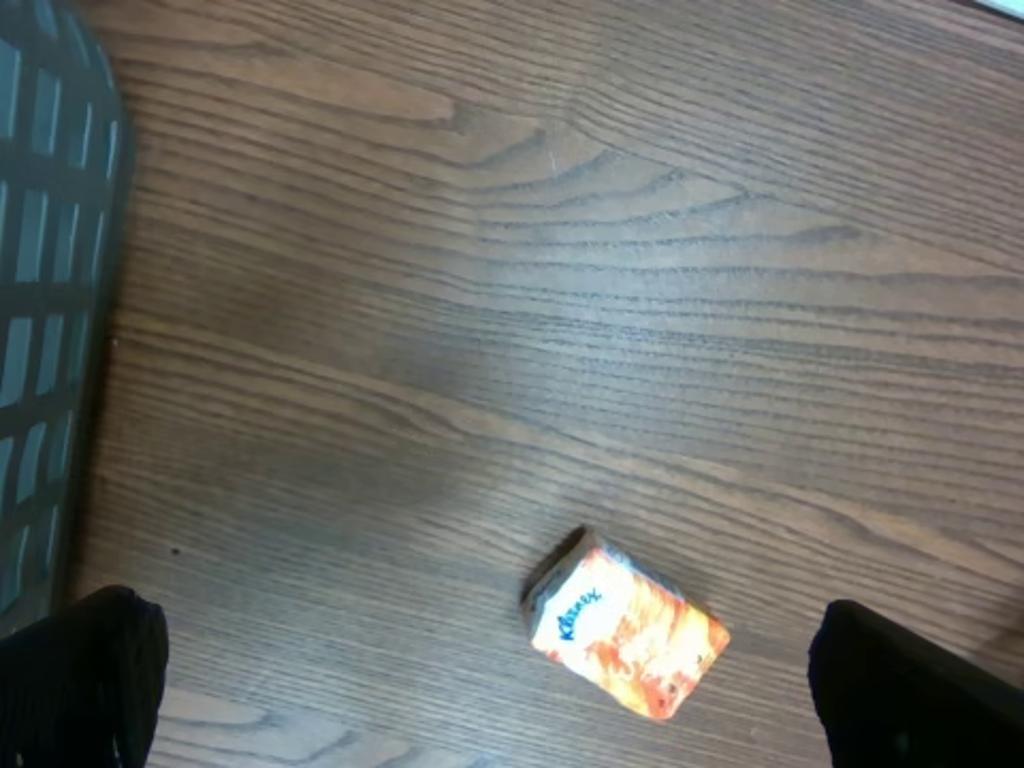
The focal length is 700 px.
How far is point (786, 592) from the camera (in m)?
0.324
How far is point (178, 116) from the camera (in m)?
0.286
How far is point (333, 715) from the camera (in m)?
0.320
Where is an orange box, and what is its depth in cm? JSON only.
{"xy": [613, 621], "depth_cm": 29.4}
